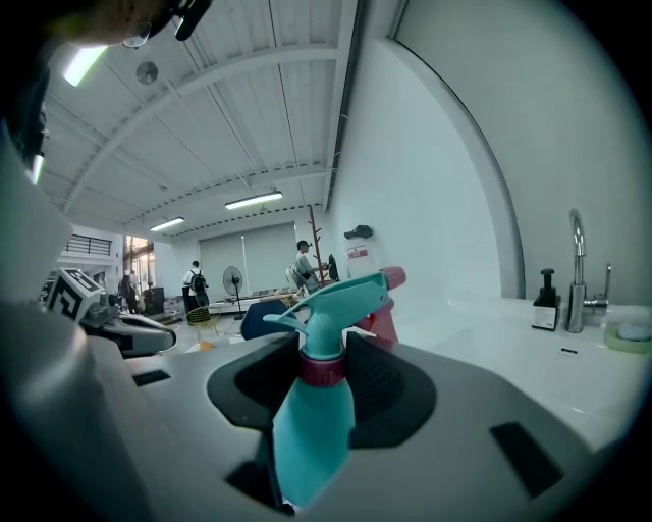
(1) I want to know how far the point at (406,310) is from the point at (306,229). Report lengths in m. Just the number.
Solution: 4.095
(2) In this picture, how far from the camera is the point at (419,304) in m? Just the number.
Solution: 0.859
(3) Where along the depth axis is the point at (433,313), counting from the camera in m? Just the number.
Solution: 0.723
